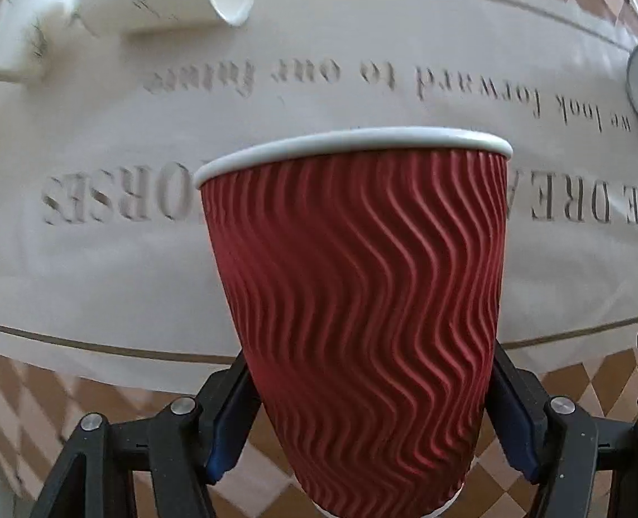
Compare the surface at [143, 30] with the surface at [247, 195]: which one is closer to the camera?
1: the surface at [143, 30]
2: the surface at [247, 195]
2: the surface at [247, 195]
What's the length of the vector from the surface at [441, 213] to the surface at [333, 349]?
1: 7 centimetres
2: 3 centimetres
2: 3 centimetres
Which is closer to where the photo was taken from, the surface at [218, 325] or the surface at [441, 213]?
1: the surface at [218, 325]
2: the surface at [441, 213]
2: the surface at [441, 213]
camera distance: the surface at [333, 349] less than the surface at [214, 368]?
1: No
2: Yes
2: Yes
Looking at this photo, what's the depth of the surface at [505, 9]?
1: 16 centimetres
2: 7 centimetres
1: 16 centimetres
